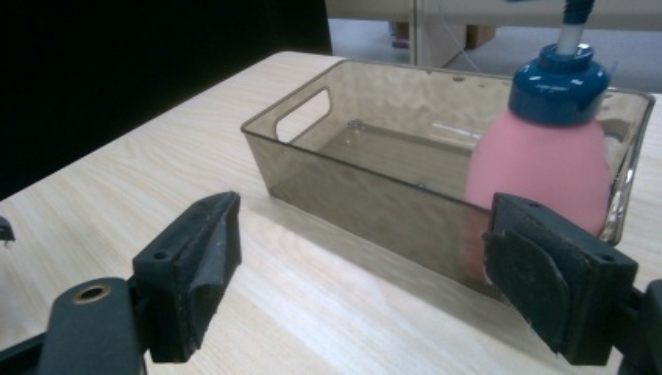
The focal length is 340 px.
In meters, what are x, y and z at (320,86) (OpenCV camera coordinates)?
(-0.010, -0.103, 0.348)

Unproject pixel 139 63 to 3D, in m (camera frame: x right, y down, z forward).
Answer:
(-0.537, -0.349, 0.949)

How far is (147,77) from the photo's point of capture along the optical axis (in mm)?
978

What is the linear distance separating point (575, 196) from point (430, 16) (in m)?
1.593

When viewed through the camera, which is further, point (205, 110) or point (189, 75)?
point (189, 75)

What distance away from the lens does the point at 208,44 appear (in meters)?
1.132

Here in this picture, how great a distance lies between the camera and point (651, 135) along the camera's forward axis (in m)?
0.309

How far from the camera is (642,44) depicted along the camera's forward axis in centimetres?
174.3

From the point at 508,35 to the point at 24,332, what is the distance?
2.415 metres

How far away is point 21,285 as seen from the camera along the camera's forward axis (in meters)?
0.301

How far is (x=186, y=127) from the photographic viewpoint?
48.0 cm

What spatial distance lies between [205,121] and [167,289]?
0.459 meters

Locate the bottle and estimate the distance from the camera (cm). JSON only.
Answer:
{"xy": [547, 157], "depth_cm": 15.5}

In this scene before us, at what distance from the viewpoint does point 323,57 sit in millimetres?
599

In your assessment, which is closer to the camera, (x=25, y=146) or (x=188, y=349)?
(x=188, y=349)

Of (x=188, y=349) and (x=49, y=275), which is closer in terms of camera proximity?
(x=188, y=349)

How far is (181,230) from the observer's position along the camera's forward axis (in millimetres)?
74

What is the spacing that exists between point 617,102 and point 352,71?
229 millimetres
